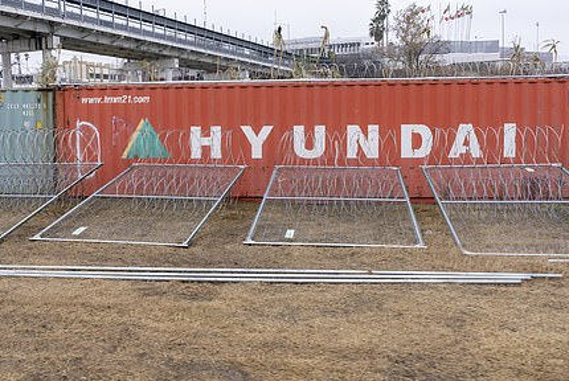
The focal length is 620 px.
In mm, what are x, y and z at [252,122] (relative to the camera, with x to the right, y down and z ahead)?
(-668, -1396, 12611)

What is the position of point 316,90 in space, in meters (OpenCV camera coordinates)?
(0.65, -2.01, 12.43)

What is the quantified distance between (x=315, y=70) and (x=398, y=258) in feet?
35.0

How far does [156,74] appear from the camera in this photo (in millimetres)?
21284

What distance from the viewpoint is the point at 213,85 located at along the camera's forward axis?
12.5m

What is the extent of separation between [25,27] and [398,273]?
31.6 metres

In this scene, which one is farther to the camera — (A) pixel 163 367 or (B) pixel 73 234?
(B) pixel 73 234

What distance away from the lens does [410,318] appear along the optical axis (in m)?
5.87

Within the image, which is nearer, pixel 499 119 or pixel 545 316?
pixel 545 316

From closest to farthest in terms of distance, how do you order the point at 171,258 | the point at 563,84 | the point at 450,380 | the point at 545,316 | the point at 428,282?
the point at 450,380
the point at 545,316
the point at 428,282
the point at 171,258
the point at 563,84

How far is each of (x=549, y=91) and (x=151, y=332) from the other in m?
9.72

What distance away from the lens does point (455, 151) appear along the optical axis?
1233 centimetres

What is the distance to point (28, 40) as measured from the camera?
117ft

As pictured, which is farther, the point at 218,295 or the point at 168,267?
the point at 168,267

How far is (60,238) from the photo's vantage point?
9468 mm

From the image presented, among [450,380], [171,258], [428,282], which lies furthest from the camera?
[171,258]

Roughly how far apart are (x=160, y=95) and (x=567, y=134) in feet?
26.4

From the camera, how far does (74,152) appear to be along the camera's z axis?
13.1 meters

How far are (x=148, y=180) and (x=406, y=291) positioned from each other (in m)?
7.44

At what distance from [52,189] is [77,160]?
805mm

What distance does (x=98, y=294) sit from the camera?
21.6 feet

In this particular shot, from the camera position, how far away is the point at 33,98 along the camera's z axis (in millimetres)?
13058

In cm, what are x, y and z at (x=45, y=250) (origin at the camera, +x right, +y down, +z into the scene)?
(-345, 87, 882)
